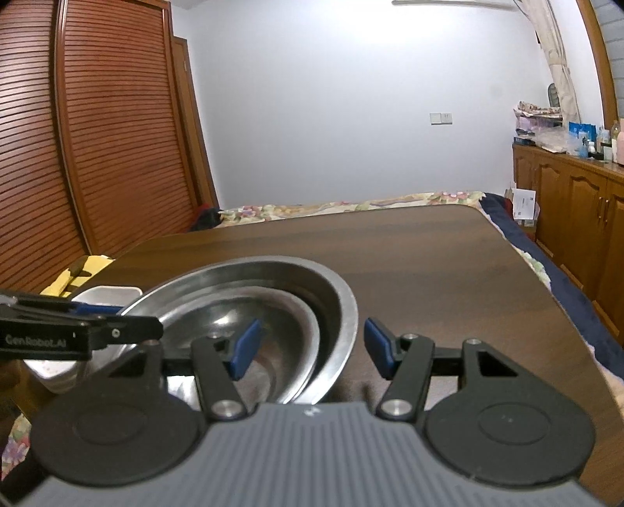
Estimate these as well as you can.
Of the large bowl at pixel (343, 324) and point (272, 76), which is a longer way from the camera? Point (272, 76)
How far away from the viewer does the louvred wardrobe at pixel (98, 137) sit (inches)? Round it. 30 inches
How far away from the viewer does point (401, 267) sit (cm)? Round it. 27 centimetres
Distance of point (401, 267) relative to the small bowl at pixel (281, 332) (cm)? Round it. 15 centimetres
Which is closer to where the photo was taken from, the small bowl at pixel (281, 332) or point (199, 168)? The small bowl at pixel (281, 332)
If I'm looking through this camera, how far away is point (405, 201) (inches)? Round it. 51 inches
